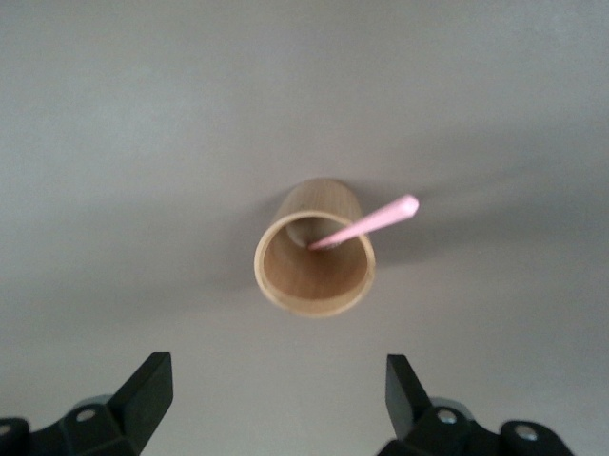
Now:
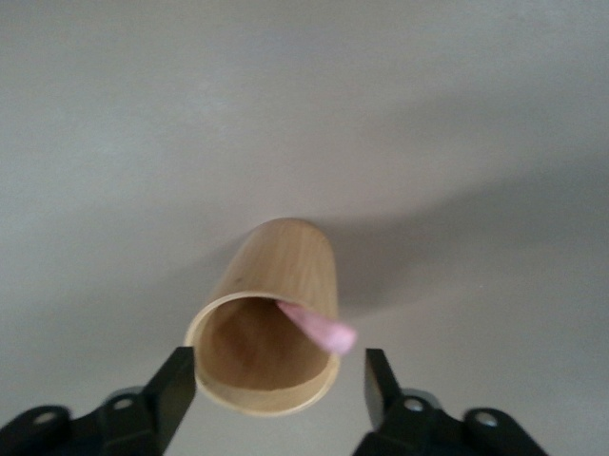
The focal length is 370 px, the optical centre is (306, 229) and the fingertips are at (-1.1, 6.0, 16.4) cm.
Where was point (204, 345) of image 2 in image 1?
[267, 257]
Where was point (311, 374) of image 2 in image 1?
[348, 287]
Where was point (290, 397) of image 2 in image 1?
[330, 305]
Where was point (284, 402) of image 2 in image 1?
[325, 308]
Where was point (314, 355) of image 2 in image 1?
[353, 271]
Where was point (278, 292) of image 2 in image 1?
[335, 214]
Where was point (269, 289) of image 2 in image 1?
[329, 211]
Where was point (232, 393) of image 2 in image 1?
[284, 298]
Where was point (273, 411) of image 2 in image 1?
[316, 313]
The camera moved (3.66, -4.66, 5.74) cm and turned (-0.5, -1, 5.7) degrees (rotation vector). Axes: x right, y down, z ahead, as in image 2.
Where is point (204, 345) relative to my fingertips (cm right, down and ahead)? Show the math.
In image 1: (267, 257)
Lens distortion: small
Corrected for the turn = (267, 257) rotated by (0.5, 1, -5.7) degrees = (276, 257)
Parallax in y = 257 - 345 = -88 px
Pixels from centre = 257 - 229 = 28 px
Depth = (focal length * move down - pixels from centre * move ahead) / parallax = (370 * (-4.66) - 28 * 5.74) / (-88) = (-1724.2 - 160.72) / (-88) = -1884.92 / (-88) = 21.4 cm
Right of the camera = (x - centre x) * depth / focal length = (204 - 306) * 21.4 / 370 = -5.9 cm
Down from the camera = (y - centre y) * depth / focal length = (345 - 229) * 21.4 / 370 = 6.7 cm
From the fingertips = (right, down, depth) - fingertips = (-5.9, 6.7, 21.4) - (-1.1, 6.0, 16.4) = (-4.8, 0.7, 5.0) cm
Would closing now pinch that exact spot? no
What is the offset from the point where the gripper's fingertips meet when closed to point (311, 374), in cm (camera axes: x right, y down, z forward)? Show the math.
In image 1: (348, 287)
Lens distortion: small
Corrected for the turn = (348, 287) rotated by (0.5, 1, -5.7) degrees = (360, 279)
Parallax in y = 279 - 374 = -95 px
Pixels from centre = 279 - 229 = 50 px
Depth = (focal length * move down - pixels from centre * move ahead) / parallax = (370 * (-4.66) - 50 * 5.74) / (-95) = (-1724.2 - 287) / (-95) = -2011.2 / (-95) = 21.2 cm
Right of the camera = (x - centre x) * depth / focal length = (311 - 306) * 21.2 / 370 = 0.3 cm
Down from the camera = (y - centre y) * depth / focal length = (374 - 229) * 21.2 / 370 = 8.3 cm
From the fingertips = (right, down, depth) - fingertips = (0.3, 8.3, 21.2) - (-1.1, 6.0, 16.4) = (1.4, 2.3, 4.8) cm
Would closing now pinch that exact spot? no
